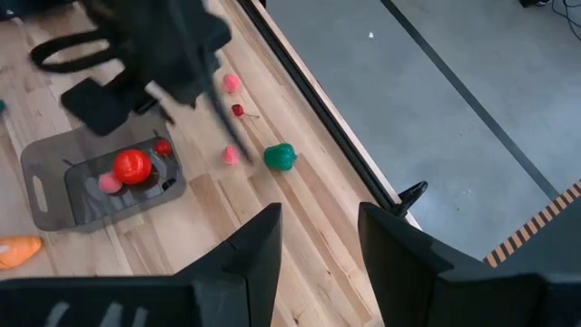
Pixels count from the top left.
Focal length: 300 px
<question>Is the green pepper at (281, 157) too wide to be grasped by fingers that can open only to 10 centimetres? Return JSON.</question>
<answer>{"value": false}</answer>
<question>When the green pepper is moved to the small pink ball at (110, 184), does it go right or left in the photo? Return JSON.</question>
<answer>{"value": "left"}</answer>
